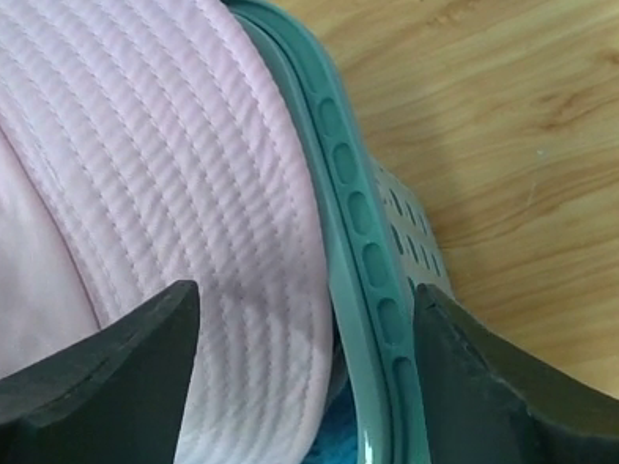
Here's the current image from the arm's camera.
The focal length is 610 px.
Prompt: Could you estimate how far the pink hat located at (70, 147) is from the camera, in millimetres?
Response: The depth is 165 mm.

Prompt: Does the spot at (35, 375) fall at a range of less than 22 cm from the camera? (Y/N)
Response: Y

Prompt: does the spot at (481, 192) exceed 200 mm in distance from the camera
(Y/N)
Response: Y

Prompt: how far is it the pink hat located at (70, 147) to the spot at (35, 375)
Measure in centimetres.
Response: Around 8.9 cm, point to point.

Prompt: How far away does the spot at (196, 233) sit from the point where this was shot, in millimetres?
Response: About 165 mm.

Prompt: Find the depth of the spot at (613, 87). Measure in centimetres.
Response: Roughly 29.5 cm from the viewpoint.

